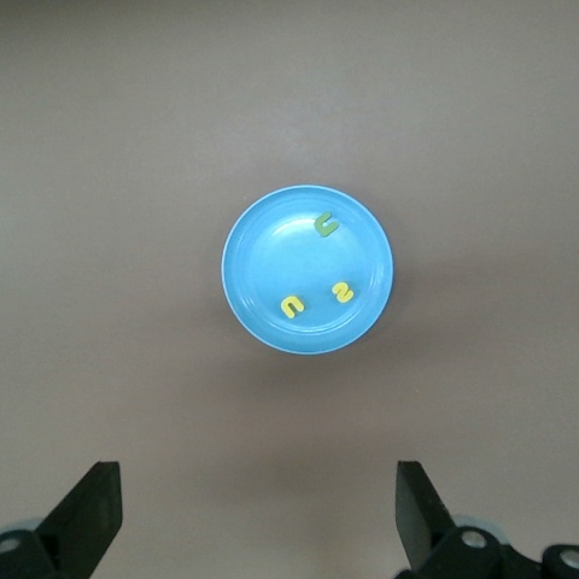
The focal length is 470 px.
Input: Would the tool's pointing direction hit within 43 mm of the blue plate seen at column 262, row 264? (yes/no)
Output: no
Input: How far away along the pointing direction is the blue plate seen at column 262, row 264 from the gripper fingertips in millimeters? Roughly is fine.
Output: 400 mm
